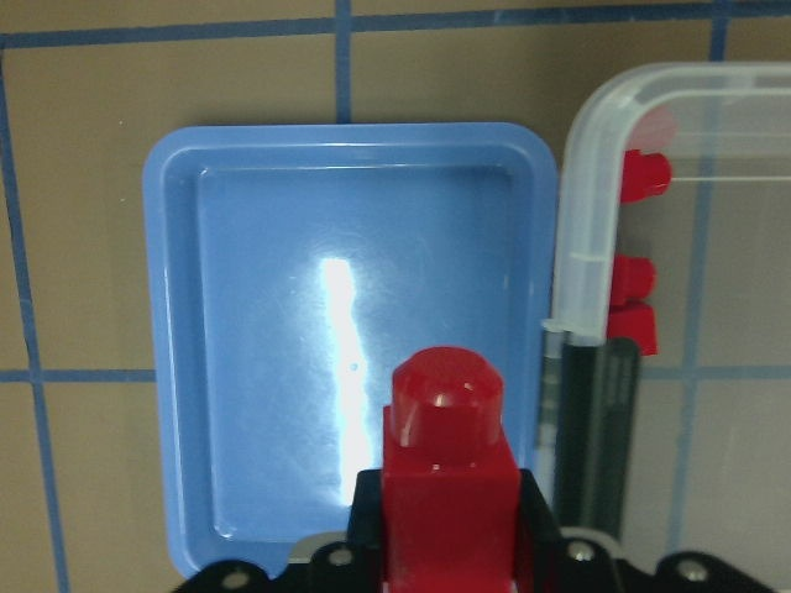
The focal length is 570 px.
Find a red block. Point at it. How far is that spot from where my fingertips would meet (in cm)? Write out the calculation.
Where the fingertips would meet: pixel (443, 504), depth ~ 16.0 cm
Red block: pixel (449, 472), depth ~ 13.2 cm
Forward = object depth - fingertip depth = 13.2 - 16.0 = -2.8 cm
Right of the fingertips ~ -0.1 cm
Down from the fingertips ~ -1.8 cm
Distance = sqrt(forward**2 + right**2 + down**2) = sqrt((-2.8)**2 + (-0.1)**2 + (-1.8)**2) = 3.3 cm
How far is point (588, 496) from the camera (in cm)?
23.7
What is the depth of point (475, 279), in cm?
39.8
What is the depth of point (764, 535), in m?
0.422
